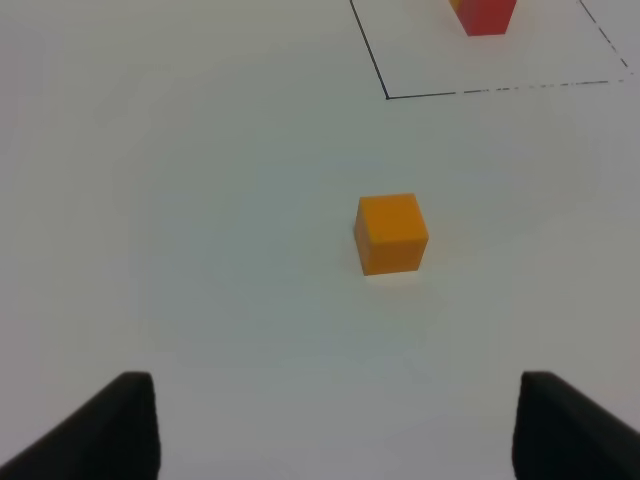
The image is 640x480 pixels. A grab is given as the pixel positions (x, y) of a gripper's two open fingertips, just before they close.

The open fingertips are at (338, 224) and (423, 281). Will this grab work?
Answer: Yes

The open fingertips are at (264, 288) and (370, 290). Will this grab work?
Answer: No

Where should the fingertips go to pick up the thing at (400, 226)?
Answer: [[327, 249], [443, 240]]

